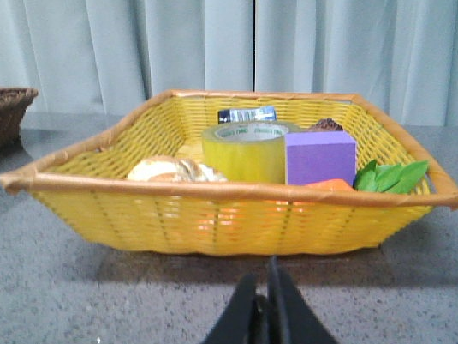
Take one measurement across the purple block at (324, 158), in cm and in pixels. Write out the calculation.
Actual size ≈ 6.0 cm
Endpoints: (286, 158), (356, 158)
Apparent size = 356 − 286 = 70 px
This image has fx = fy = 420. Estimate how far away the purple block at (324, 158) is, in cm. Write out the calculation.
Depth = focal length × actual size / apparent size = 420 × 6.0 / 70 = 36.0 cm
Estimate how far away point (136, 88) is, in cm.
76.9
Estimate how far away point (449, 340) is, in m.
0.244
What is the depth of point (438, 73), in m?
0.707
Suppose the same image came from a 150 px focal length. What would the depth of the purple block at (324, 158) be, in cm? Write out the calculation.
Depth = focal length × actual size / apparent size = 150 × 6.0 / 70 = 12.9 cm
